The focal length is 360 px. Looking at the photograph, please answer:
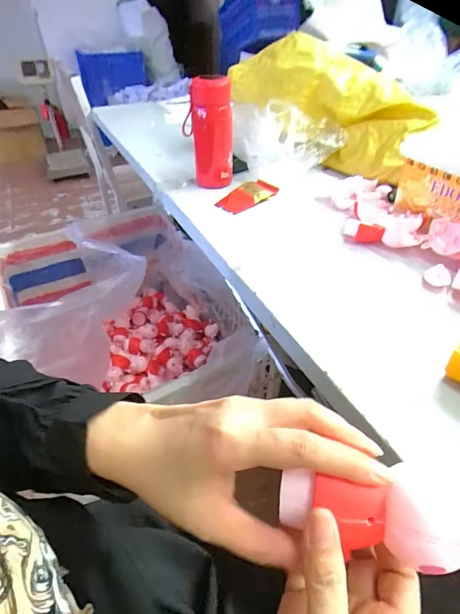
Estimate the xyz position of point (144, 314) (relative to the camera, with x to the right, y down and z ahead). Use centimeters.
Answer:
(-31.6, 2.6, 132.6)

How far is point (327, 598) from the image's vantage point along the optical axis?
0.162 m

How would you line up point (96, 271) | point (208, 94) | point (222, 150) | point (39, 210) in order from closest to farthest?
1. point (208, 94)
2. point (222, 150)
3. point (96, 271)
4. point (39, 210)

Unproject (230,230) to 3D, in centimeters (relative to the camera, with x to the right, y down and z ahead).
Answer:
(0.1, -13.7, 64.0)

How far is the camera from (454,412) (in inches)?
12.75

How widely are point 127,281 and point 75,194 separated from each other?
199.1cm

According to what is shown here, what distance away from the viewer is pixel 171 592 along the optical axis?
0.317m

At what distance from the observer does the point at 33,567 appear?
0.198m

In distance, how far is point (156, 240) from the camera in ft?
4.631

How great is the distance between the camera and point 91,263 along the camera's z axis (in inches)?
50.74

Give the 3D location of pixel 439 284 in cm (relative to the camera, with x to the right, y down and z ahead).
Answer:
(26.4, -2.9, 45.4)

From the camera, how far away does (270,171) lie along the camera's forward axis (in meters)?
0.671

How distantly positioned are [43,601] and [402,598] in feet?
0.623

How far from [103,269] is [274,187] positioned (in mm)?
836

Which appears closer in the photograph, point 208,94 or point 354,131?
point 208,94

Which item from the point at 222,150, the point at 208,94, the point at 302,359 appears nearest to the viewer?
the point at 302,359

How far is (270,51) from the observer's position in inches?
29.57

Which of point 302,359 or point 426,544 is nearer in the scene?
point 426,544

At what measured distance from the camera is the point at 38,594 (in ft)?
0.632

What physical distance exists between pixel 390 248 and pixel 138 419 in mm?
428

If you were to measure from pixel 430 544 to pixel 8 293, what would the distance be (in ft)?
3.829

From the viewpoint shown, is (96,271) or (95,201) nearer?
(96,271)

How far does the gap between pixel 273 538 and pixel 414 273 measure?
0.396 m
